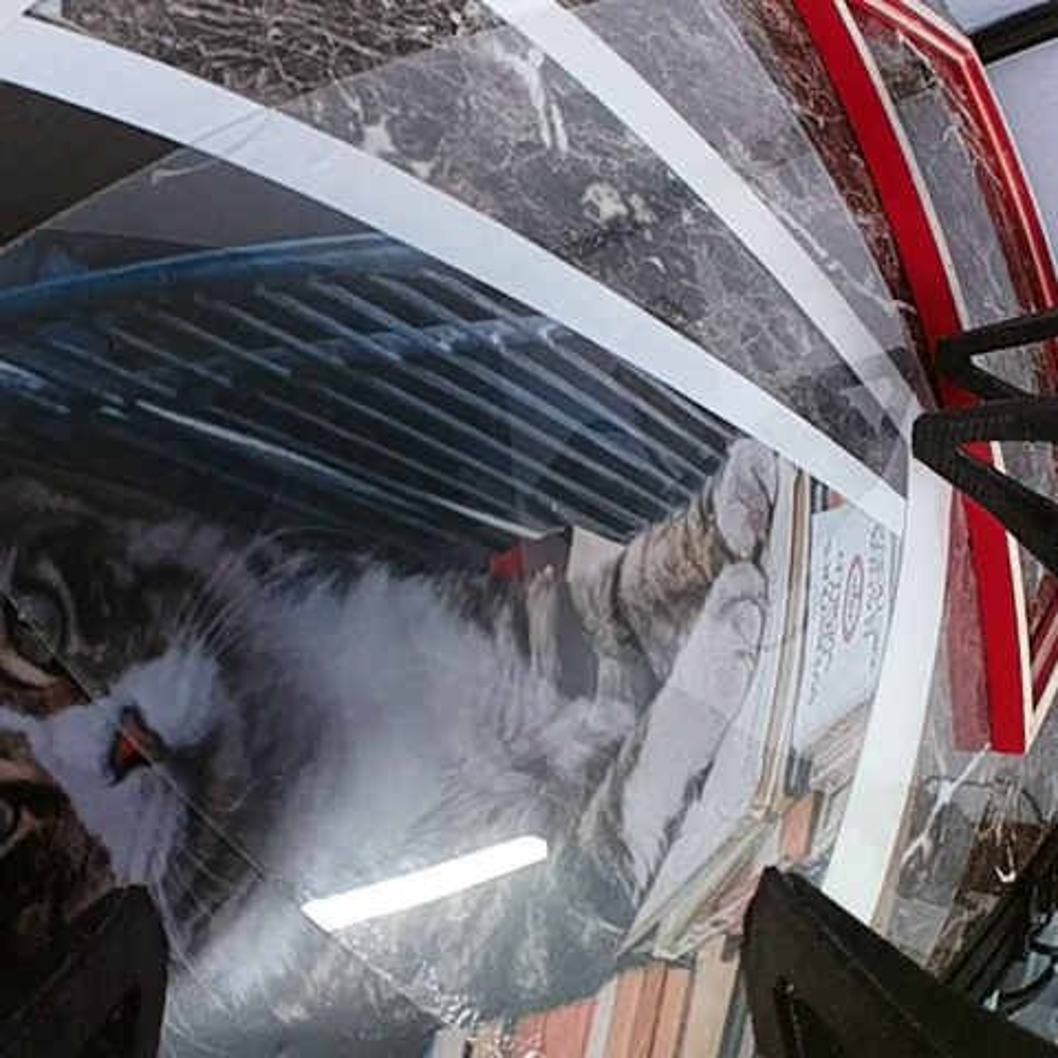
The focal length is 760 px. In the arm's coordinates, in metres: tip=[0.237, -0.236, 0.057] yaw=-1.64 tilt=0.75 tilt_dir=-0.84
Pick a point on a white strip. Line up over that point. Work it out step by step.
White strip: pixel (437, 882)
Going straight down, the gripper lands at: (330, 850)
Offset right in the image ~ 0.023 m
Offset up in the image ~ -0.011 m
Image right, in the arm's axes = (cos(yaw), sin(yaw)) = (cos(-1.64), sin(-1.64)) = (-0.069, -0.998)
Image up, in the arm's axes = (-sin(yaw), cos(yaw)) = (0.998, -0.069)
Move = offset right * image right + offset up * image up = 0.023 * (-0.069, -0.998) + (-0.011) * (0.998, -0.069) = (-0.013, -0.022) m
Goal = tip + move = (0.237, -0.236) + (-0.013, -0.022) = (0.224, -0.258) m
Distance to move = sqrt((-0.013)**2 + (-0.022)**2) = 0.026 m
Lined up to begin with (within 0.02 m)? 0.026 >= 0.02, so no
